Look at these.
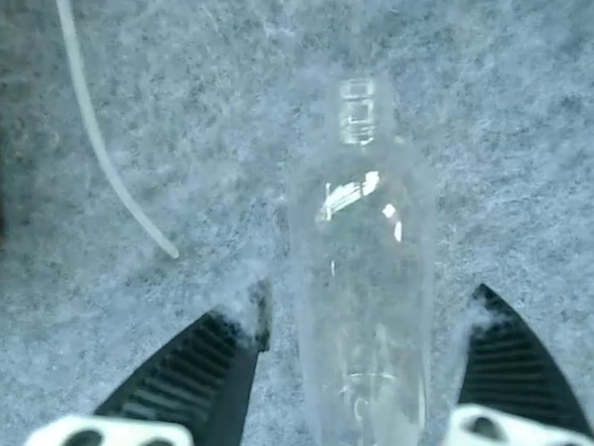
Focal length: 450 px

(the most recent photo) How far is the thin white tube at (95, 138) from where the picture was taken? 0.152 metres.
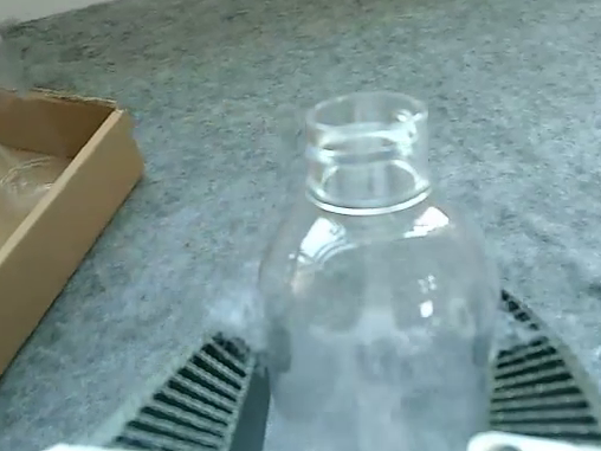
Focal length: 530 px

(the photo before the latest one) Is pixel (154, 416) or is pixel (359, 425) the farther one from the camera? Pixel (359, 425).
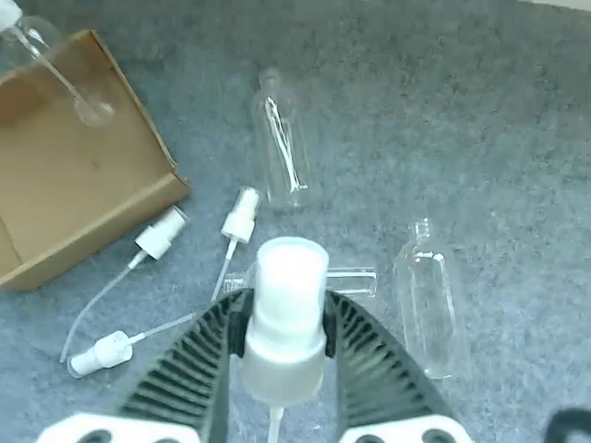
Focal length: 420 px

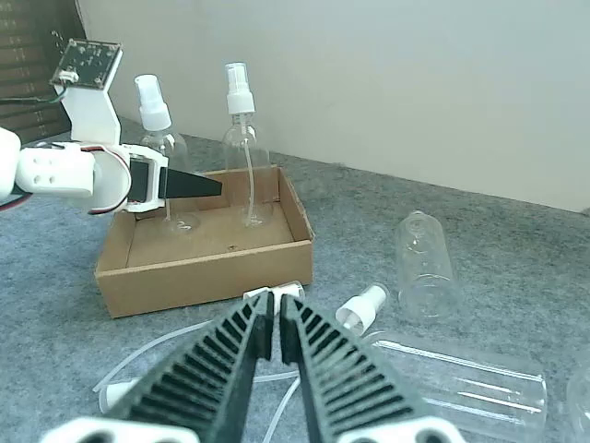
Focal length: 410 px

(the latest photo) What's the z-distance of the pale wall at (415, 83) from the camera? 0.427 metres.
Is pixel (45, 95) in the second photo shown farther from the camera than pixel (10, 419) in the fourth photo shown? Yes.
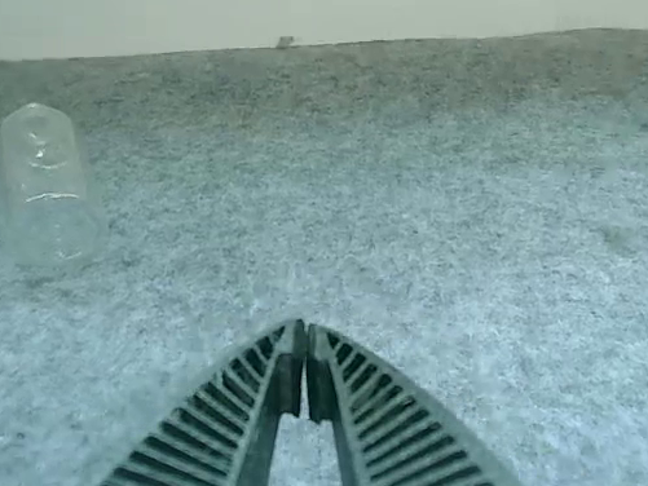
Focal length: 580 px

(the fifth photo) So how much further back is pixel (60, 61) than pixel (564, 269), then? 0.154 metres.
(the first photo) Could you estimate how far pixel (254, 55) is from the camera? 0.138 metres.
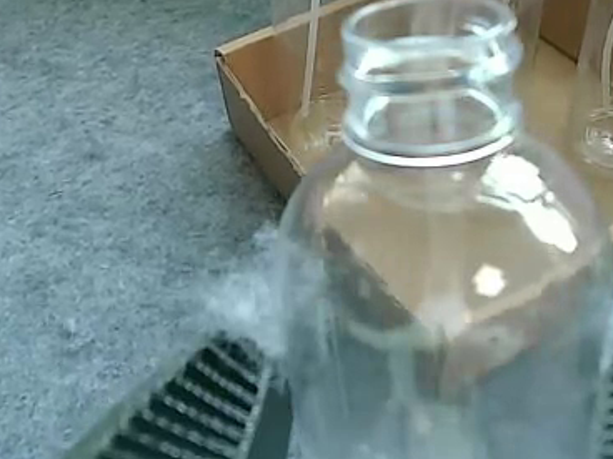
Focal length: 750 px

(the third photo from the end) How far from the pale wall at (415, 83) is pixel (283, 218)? 0.194 metres.
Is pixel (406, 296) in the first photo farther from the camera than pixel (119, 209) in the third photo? No.
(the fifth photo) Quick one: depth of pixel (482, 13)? 0.407 metres.
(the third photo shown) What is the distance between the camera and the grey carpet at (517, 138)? 0.336 metres.
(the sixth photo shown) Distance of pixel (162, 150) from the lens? 0.316 metres.
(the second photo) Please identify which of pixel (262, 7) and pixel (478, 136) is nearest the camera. Pixel (478, 136).
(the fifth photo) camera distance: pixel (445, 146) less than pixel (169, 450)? No.
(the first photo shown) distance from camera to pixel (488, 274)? 0.155 metres.
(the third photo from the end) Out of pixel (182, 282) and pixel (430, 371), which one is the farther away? Pixel (182, 282).
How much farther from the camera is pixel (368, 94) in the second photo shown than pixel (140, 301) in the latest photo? 0.053 metres.
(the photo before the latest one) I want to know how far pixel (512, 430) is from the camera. 0.205 metres.
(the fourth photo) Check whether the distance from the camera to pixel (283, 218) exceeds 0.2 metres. Yes.
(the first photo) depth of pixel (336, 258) 0.149 metres.
